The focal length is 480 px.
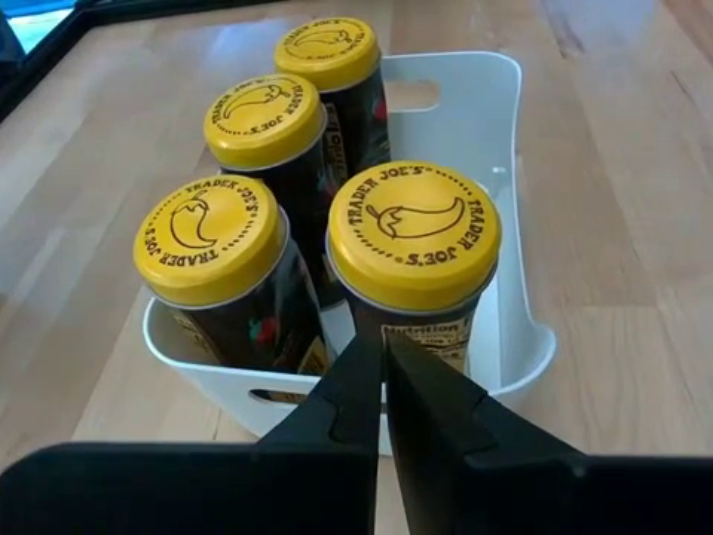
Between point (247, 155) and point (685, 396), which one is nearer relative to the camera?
point (247, 155)

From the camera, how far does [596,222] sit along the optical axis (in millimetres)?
280

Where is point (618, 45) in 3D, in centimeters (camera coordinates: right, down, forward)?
(21.0, -17.9, 40.0)

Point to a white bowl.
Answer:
[508,195]

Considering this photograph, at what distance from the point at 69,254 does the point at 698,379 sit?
1.196 ft

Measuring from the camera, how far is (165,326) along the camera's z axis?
0.168 metres

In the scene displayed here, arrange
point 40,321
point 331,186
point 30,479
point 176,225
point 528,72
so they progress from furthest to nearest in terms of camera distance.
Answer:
point 528,72 > point 40,321 > point 331,186 > point 176,225 > point 30,479

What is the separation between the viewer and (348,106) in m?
0.222

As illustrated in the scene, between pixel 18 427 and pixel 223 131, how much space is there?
191mm

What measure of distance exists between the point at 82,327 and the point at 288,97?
0.625ft

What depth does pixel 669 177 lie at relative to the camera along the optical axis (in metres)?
0.296

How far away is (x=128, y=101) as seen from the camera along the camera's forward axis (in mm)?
447

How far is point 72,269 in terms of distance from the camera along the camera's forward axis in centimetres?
30.7

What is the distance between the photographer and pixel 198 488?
0.112ft

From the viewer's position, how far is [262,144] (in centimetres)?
17.7

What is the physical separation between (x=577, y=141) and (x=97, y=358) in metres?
0.327

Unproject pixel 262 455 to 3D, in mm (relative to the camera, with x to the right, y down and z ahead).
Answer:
(-7, 14, 35)

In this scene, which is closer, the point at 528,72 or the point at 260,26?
the point at 528,72
